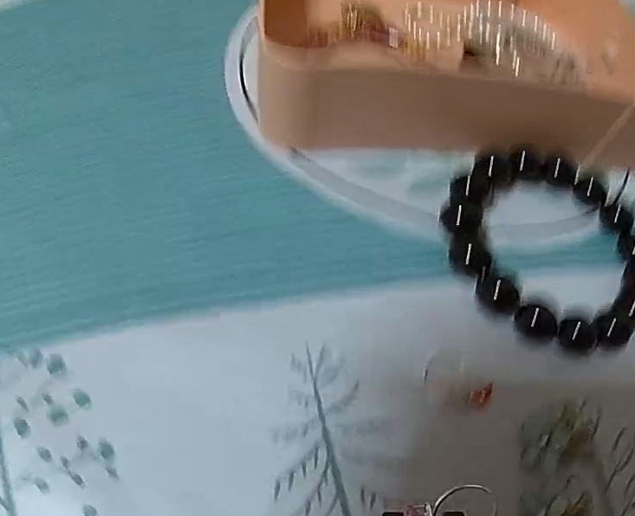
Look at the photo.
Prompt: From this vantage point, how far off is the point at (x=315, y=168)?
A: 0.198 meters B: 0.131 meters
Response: A: 0.198 meters

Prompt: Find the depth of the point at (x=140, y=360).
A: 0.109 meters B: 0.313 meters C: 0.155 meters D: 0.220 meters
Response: C: 0.155 meters

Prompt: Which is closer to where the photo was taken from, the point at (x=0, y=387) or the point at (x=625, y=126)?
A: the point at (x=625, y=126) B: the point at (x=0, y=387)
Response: B: the point at (x=0, y=387)

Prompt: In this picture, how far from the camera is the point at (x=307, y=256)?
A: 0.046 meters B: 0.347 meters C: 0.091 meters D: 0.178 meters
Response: D: 0.178 meters

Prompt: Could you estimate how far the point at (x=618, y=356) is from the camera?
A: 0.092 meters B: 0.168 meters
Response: B: 0.168 meters

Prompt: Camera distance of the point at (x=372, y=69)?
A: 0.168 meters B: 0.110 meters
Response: A: 0.168 meters

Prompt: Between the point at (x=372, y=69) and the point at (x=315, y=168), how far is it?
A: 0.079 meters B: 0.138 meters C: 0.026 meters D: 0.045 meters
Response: D: 0.045 meters

